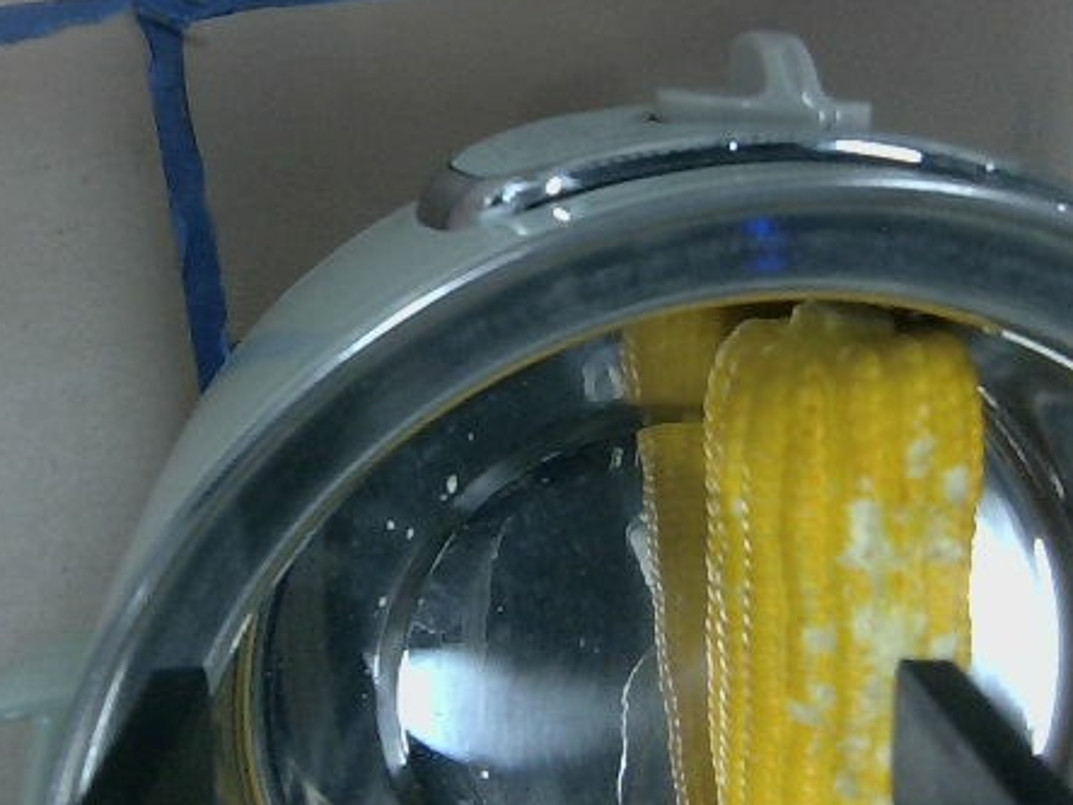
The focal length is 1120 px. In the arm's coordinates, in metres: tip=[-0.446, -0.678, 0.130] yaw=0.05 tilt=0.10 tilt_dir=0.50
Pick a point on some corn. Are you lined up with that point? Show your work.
Corn: at (844, 417)
Going straight down, the gripper lands at: (475, 506)
Error right in the image: about 0.059 m
Error up in the image: about 0.031 m
Image right, in the arm's axes = (cos(yaw), sin(yaw)) = (cos(0.05), sin(0.05)) = (0.999, 0.050)
Image up, in the arm's axes = (-sin(yaw), cos(yaw)) = (-0.050, 0.999)
Move = error right * image right + error up * image up = 0.059 * (0.999, 0.050) + 0.031 * (-0.050, 0.999) = (0.057, 0.034) m
Goal = tip + move = (-0.446, -0.678) + (0.057, 0.034) = (-0.389, -0.644) m
Length of the move = sqrt(0.057^2 + 0.034^2) = 0.066 m
Lined up (within 0.02 m)? 0.066 >= 0.02, so no
